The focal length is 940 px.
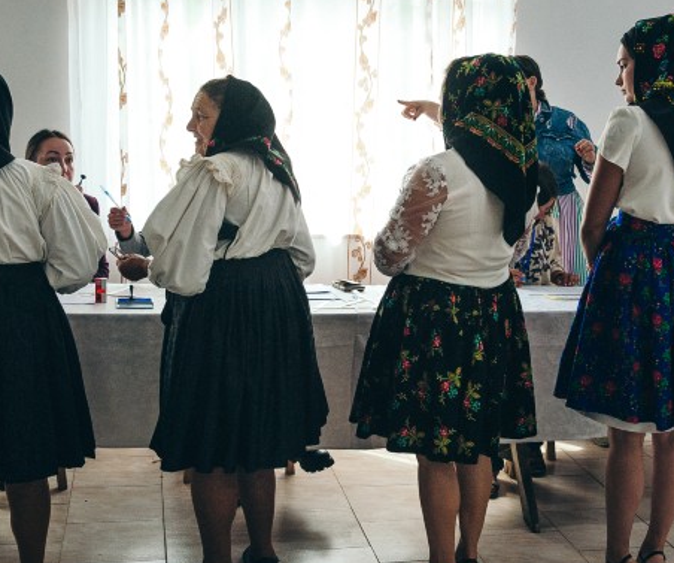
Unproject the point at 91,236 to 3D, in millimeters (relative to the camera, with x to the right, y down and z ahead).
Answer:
(-557, -102, 2102)

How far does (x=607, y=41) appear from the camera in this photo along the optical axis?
186 inches

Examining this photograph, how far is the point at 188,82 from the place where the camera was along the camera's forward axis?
431 cm

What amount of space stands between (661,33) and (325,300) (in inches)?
48.9

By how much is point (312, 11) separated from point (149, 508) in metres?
2.56

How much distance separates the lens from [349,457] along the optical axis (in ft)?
11.3

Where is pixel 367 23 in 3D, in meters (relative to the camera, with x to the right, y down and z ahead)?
(0.14, -1.23, 4.46)

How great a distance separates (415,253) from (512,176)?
27cm

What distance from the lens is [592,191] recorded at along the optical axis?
221cm

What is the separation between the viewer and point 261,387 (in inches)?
85.1

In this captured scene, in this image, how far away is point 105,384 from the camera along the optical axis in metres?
2.53

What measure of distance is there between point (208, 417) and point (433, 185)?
28.7 inches

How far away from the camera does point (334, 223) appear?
459 cm

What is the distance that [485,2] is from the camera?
464 centimetres

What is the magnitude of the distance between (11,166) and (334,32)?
8.99ft

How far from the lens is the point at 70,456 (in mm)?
2108

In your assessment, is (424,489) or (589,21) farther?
(589,21)

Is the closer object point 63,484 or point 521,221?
point 521,221

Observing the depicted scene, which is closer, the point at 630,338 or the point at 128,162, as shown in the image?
the point at 630,338

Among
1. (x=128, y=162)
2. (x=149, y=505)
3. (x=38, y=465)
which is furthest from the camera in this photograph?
(x=128, y=162)

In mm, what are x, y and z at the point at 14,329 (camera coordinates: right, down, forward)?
(-695, 103, 1985)

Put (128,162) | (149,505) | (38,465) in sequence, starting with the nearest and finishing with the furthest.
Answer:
(38,465), (149,505), (128,162)

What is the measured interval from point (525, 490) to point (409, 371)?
88 cm
